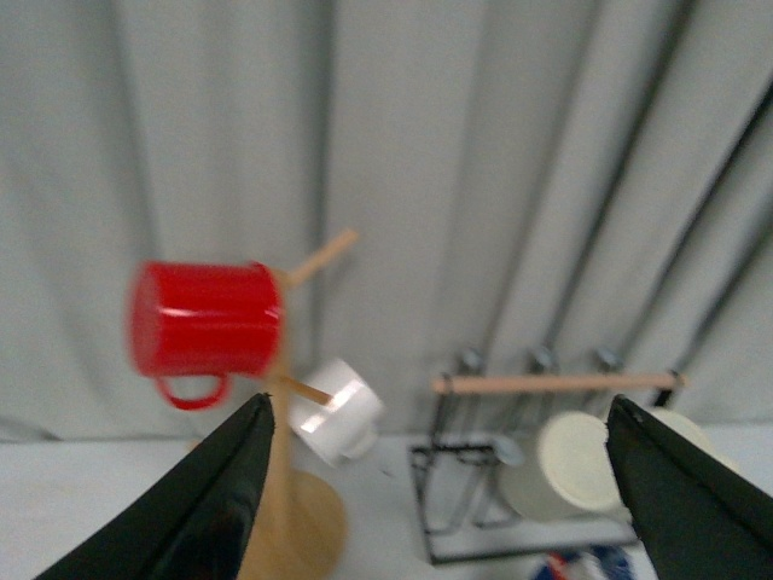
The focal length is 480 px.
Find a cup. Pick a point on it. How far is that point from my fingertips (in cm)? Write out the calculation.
Where the fingertips would meet: at (428, 399), depth ≈ 10.2 cm
Cup: at (202, 319), depth ≈ 25.6 cm
Ahead = object depth − fingertip depth = 25.6 − 10.2 = 15.4 cm
Right of the fingertips ≈ -10.7 cm
Down from the fingertips ≈ -1.0 cm
Straight-line distance = √(ahead² + right² + down²) = √(15.4² + (-10.7)² + (-1.0)²) = 18.8 cm
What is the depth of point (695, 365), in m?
0.513
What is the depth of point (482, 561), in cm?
45.3
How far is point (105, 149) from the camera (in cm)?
31.6
